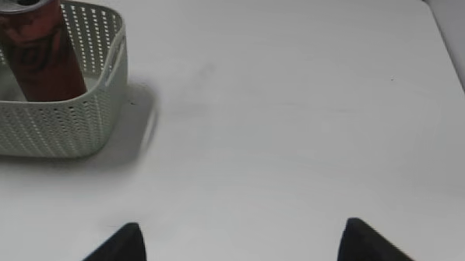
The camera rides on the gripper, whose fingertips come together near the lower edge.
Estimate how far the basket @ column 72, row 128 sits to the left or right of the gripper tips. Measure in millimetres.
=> Left: 147 millimetres
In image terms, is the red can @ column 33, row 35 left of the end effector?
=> Yes
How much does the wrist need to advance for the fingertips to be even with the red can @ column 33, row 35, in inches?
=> Approximately 9.1 inches
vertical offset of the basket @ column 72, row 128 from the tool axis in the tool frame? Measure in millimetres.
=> Down: 31 millimetres
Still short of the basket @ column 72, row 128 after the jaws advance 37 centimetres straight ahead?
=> No
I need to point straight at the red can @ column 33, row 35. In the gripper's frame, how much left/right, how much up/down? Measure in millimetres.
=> Left: 164 millimetres / up: 46 millimetres
